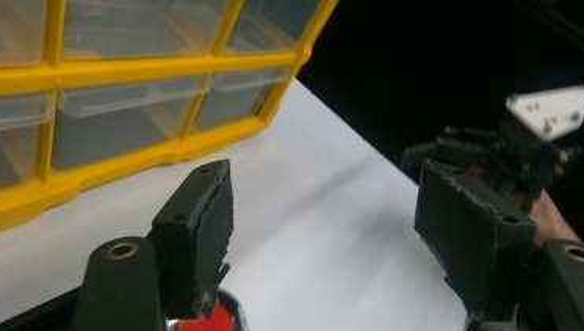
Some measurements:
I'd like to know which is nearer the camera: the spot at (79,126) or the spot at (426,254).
It's the spot at (79,126).
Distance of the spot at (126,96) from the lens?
Close to 222mm.
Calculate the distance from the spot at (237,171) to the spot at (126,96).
That's roughly 171mm.
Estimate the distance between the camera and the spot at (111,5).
Roughly 182mm from the viewpoint.
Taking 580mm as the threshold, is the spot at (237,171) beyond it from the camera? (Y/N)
N
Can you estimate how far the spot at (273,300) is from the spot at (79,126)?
My estimate is 201mm.
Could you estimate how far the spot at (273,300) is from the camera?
It's 293mm away.
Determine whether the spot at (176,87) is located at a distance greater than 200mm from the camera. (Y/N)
Y
